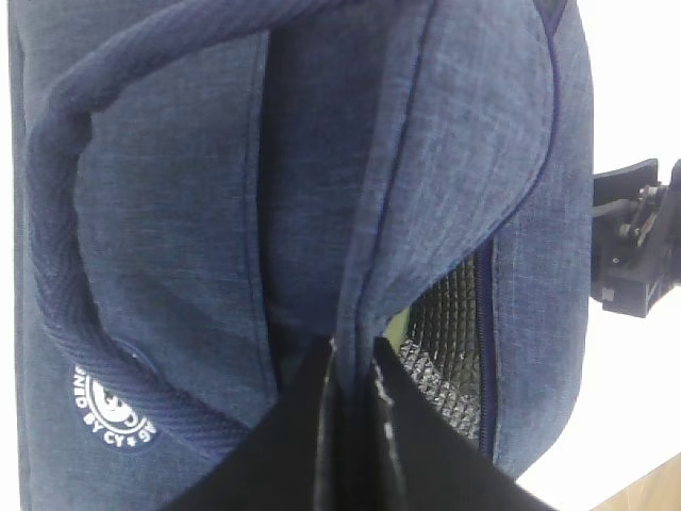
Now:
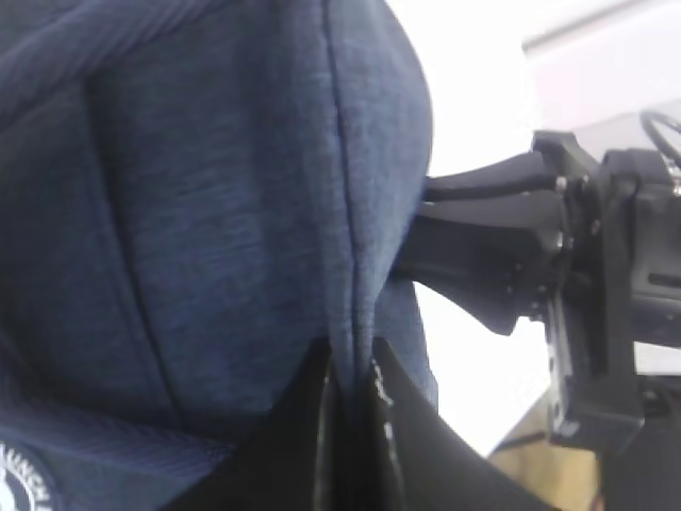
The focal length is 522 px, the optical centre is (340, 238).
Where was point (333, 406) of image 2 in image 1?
on the gripper
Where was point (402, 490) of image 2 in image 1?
on the gripper
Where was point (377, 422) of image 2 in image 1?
on the gripper
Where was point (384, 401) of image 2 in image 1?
on the gripper
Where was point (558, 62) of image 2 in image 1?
out of view
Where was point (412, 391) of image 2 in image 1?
on the gripper
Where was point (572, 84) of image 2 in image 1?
out of view
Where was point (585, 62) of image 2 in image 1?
out of view
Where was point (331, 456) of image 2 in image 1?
on the gripper
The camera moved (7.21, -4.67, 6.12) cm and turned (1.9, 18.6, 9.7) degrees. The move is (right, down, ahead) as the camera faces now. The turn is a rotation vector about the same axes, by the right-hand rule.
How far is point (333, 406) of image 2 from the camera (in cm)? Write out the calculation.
In image 1: it moves with the camera, so can't triangulate
Depth by eye ≈ 9.1 cm
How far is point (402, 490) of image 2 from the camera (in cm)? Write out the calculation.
In image 1: it moves with the camera, so can't triangulate
Depth by eye ≈ 6.4 cm
